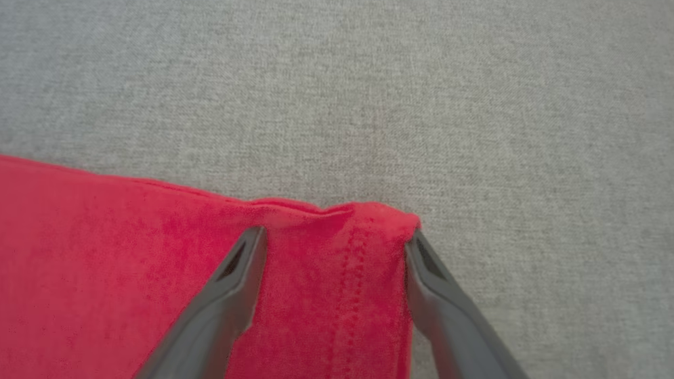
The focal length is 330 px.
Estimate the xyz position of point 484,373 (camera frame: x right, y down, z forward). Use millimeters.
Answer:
(27, 34, 59)

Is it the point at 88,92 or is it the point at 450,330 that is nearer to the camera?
the point at 450,330

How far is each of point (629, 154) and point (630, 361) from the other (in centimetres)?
7.9

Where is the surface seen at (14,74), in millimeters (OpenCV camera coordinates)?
(-121, -43, 122)

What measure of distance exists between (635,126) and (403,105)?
0.329ft

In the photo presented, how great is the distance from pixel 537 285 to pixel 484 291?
0.018 m

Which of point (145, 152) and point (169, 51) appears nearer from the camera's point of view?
point (145, 152)

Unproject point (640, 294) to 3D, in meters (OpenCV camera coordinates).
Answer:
(0.100, 0.035, 0.103)

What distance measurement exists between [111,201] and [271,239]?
5.0 cm

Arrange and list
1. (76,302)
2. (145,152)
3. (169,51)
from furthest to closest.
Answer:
(169,51) > (145,152) > (76,302)

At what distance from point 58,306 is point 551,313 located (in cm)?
14.2

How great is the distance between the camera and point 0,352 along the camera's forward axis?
0.083 metres

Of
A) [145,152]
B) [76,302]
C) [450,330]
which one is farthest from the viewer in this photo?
[145,152]

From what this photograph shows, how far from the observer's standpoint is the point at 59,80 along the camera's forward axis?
121mm

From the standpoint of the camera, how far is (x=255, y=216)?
0.330ft

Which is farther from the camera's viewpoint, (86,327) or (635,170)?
(635,170)

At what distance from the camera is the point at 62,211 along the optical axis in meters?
0.098

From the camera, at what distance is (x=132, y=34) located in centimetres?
13.4

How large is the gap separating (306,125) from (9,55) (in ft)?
0.398

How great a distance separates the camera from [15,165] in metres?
0.102

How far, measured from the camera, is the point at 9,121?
11.3cm

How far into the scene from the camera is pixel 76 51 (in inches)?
5.05

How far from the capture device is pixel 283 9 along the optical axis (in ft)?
0.479
